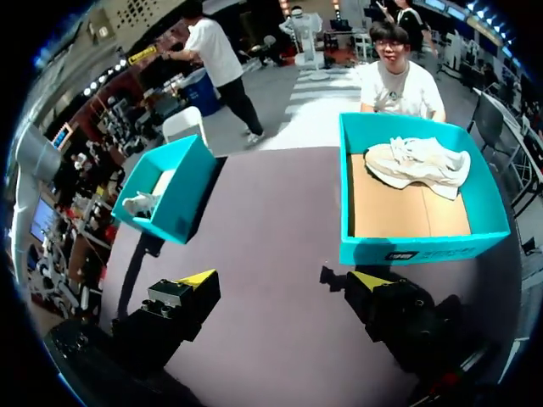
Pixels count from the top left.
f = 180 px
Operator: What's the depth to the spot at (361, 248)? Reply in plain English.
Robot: Close to 0.226 metres.
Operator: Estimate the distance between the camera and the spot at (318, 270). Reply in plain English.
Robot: I'd say 0.338 metres.
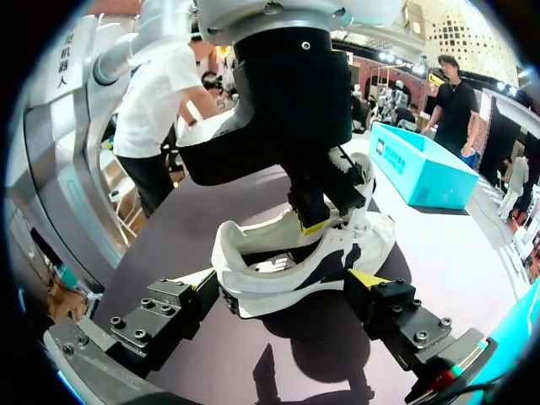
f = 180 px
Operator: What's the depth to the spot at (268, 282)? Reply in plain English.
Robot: Close to 0.162 metres.
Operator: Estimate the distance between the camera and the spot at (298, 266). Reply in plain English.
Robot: I'd say 0.171 metres.
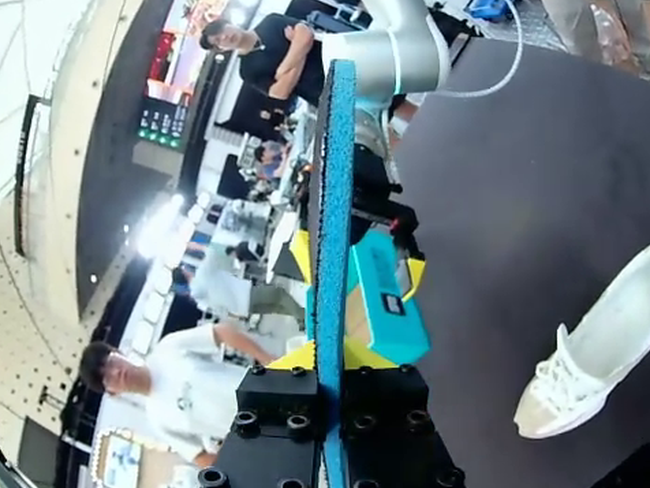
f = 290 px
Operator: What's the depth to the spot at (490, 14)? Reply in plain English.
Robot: Close to 1.322 metres.
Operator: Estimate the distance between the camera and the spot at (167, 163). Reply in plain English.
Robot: I'd say 5.945 metres.
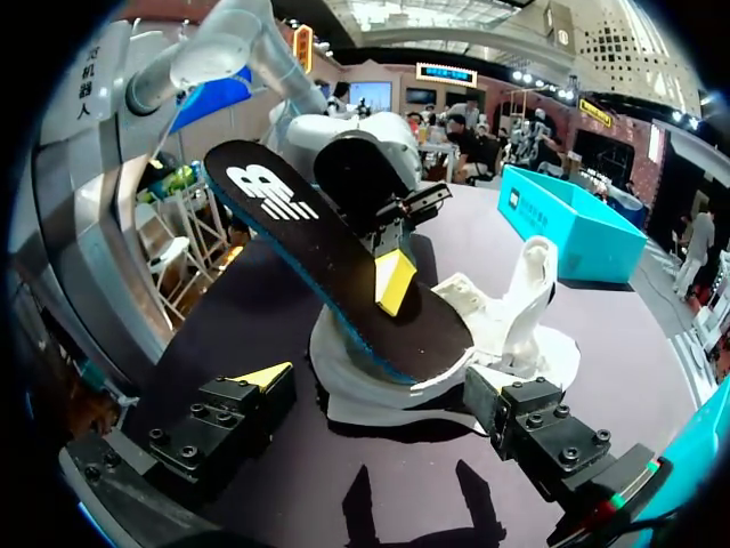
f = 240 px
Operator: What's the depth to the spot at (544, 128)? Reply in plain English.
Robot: Close to 2.918 metres.
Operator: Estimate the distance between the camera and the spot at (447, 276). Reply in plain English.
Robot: I'd say 0.389 metres.
